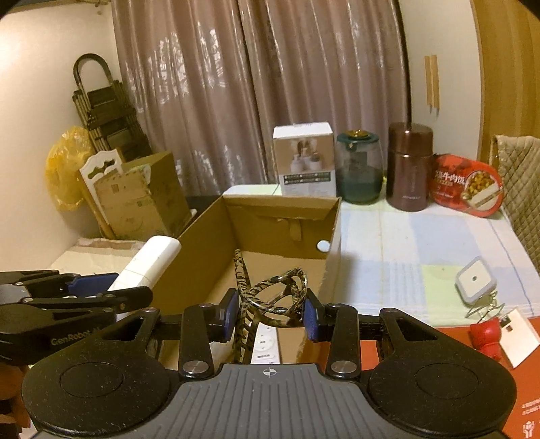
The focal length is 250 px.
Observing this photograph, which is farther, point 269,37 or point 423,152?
point 269,37

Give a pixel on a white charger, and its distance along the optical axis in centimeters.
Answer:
[474, 282], 29.2 centimeters

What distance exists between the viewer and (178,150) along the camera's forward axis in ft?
5.494

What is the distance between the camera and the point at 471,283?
0.295 m

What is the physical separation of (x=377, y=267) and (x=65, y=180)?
1.508 meters

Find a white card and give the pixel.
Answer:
[516, 337]

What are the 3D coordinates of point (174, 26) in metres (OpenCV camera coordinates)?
(-0.602, -1.315, 1.110)

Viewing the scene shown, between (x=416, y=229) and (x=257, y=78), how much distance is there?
1.176 meters

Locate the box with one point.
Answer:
(331,229)

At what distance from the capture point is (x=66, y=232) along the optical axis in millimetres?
1231

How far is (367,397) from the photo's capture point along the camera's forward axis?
46mm

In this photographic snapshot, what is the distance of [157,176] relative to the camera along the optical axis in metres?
1.070

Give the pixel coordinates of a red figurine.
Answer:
(485, 337)

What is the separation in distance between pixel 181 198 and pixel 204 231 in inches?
38.00

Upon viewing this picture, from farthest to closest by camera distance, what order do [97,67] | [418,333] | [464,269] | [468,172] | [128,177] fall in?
[97,67]
[128,177]
[468,172]
[464,269]
[418,333]

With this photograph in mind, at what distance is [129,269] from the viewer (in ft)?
0.674

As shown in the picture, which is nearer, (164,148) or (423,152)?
(423,152)

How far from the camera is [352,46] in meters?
1.016

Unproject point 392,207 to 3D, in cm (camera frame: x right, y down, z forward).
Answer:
(29.5, -6.2, 55.6)

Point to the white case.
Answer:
(152, 263)

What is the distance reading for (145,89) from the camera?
57.33 inches

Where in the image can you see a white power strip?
[267, 341]

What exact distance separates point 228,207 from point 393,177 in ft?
1.235
